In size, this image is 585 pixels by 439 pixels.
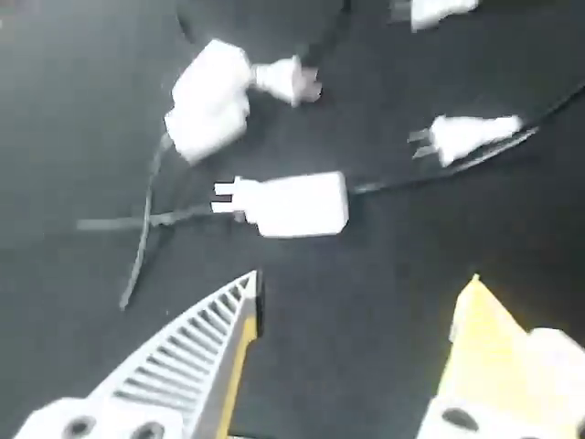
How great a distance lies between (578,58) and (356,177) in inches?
5.25

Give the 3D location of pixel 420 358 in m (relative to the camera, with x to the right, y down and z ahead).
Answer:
(0.061, 0.067, 0.199)

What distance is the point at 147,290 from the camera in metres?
0.248

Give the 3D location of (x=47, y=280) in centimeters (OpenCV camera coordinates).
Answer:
(-16.2, 4.0, 27.4)

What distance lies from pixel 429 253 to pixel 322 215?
0.192ft

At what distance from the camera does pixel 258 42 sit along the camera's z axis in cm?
28.8

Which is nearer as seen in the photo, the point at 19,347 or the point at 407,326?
the point at 407,326

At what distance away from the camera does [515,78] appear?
9.02 inches

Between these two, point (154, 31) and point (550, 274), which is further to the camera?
point (154, 31)

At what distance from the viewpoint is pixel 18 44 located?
373 mm

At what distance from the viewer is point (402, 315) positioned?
0.207 metres

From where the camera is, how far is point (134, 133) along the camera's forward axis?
290 millimetres

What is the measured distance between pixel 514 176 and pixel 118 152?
24.9 cm

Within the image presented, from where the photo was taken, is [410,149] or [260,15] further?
[260,15]

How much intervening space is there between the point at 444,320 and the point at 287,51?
0.195 metres

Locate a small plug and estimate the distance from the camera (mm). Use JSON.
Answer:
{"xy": [285, 81], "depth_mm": 258}

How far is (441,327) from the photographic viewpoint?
0.200 m

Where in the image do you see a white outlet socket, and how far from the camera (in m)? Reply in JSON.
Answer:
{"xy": [208, 100], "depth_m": 0.255}

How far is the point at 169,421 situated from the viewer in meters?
0.073

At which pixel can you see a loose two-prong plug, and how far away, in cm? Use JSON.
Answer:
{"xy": [471, 134], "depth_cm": 22.1}
